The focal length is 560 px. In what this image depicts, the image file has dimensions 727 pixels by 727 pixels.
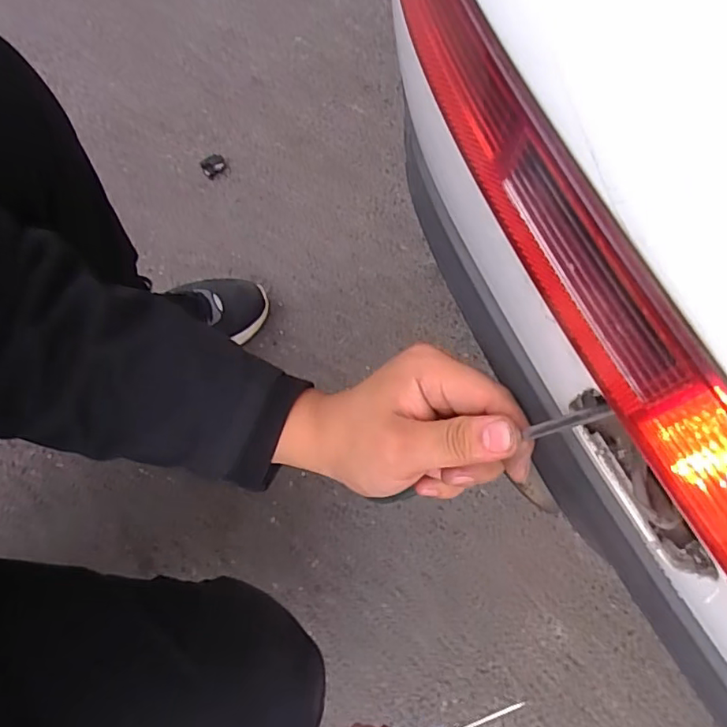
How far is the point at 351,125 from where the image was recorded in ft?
3.08

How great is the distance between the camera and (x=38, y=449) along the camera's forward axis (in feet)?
2.46

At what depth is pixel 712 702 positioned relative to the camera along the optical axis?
0.24 metres

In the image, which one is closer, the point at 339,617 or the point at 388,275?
the point at 339,617

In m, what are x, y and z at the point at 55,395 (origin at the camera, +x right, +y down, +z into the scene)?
(-0.172, 0.018, 0.312)

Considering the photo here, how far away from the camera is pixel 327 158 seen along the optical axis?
36.09 inches

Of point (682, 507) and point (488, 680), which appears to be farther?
point (488, 680)

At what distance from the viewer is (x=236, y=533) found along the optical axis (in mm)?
718

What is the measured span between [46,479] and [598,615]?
72.6cm

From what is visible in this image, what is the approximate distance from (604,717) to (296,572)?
0.40 m

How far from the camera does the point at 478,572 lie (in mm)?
706

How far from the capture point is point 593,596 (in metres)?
0.69

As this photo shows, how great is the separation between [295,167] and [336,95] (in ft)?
0.53

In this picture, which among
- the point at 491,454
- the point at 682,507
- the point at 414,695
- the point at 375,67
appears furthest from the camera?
the point at 375,67

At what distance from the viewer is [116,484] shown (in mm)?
733

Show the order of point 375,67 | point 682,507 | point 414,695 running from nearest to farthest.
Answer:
point 682,507 → point 414,695 → point 375,67

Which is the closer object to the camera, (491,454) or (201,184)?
(491,454)

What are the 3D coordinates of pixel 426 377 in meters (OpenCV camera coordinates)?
(0.032, 0.007, 0.283)

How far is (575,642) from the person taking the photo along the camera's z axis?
67.9 centimetres

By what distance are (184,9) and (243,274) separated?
588 mm

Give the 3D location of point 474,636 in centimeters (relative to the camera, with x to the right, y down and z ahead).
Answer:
(13.5, 33.3, 68.2)

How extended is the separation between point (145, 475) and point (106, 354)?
48.1 cm

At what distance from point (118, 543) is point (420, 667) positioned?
403 mm
